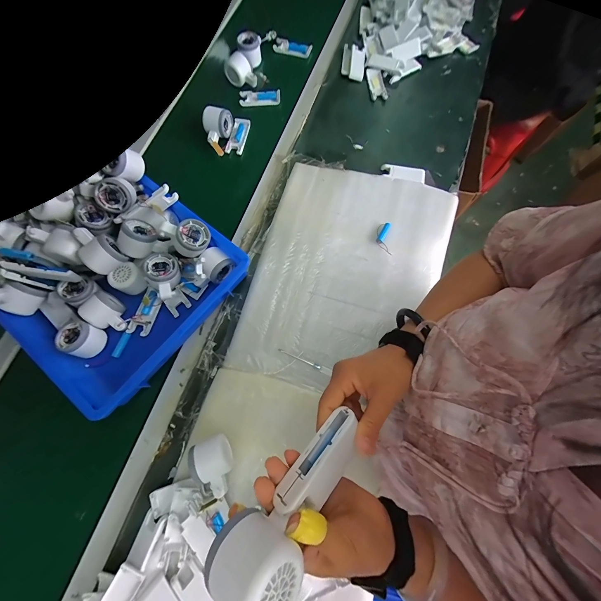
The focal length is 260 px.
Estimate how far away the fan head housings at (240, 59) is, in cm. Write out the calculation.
Edge pixels: (249, 30), (238, 87)
Actual span ≈ 15.3 cm
Span in the image = √((249 - 238)² + (87 - 30)²) = 58 px
Distance from the camera = focal length × actual span / span in the image = 260 × 15.3 / 58 = 68.6 cm
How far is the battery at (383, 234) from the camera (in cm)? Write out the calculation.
Edge pixels: (388, 222), (378, 242)
Actual span ≈ 4.9 cm
Span in the image = √((388 - 378)² + (242 - 222)²) = 22 px
Distance from the camera = focal length × actual span / span in the image = 260 × 4.9 / 22 = 57.9 cm
